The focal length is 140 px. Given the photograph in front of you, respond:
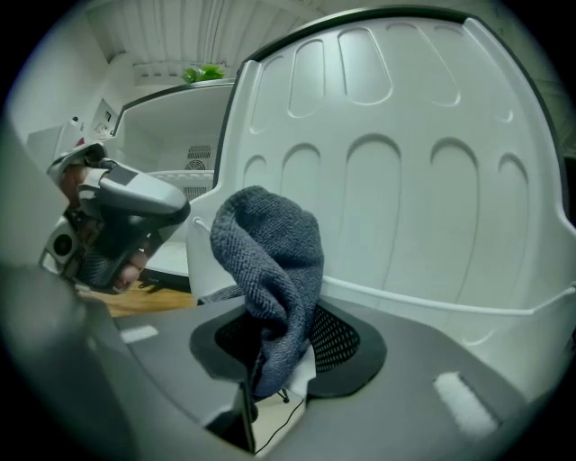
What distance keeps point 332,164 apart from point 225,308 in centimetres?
12.2

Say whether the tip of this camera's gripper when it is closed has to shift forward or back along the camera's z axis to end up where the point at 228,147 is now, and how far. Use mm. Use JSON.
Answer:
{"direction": "forward", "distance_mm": 46}

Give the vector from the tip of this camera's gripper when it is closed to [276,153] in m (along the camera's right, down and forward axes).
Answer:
(-0.006, -0.127, 0.020)

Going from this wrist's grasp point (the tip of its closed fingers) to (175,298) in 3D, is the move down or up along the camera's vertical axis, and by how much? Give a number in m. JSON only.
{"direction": "down", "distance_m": 0.098}

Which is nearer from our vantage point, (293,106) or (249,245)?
(249,245)

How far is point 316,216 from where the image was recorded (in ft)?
0.351

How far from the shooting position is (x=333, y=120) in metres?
0.091

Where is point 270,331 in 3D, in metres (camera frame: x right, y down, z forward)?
(-0.013, 0.068, 0.076)

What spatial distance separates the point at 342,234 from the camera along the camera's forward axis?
95 millimetres

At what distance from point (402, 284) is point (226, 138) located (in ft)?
0.786

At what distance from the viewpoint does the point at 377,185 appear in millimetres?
78

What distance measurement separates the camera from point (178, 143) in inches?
14.55

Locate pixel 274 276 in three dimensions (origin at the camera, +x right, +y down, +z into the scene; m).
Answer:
(-0.009, 0.027, 0.071)

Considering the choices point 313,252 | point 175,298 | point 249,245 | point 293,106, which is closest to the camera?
point 249,245

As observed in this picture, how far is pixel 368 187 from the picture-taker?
8.2 centimetres

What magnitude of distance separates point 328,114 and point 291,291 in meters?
0.137

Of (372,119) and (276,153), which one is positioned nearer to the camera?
(372,119)

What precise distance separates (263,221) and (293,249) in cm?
2.6

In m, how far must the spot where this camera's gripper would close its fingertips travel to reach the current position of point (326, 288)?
0.040

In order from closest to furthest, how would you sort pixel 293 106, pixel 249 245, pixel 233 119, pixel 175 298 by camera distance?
pixel 249 245 < pixel 293 106 < pixel 233 119 < pixel 175 298

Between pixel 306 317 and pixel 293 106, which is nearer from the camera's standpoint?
pixel 306 317

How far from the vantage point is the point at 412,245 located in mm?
67

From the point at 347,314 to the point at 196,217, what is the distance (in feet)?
0.575

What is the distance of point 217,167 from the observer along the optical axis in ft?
0.568

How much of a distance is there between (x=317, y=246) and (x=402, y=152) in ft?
0.281

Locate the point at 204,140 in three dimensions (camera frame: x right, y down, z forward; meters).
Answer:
(-0.302, -0.311, 0.387)

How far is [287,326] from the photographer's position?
76 mm
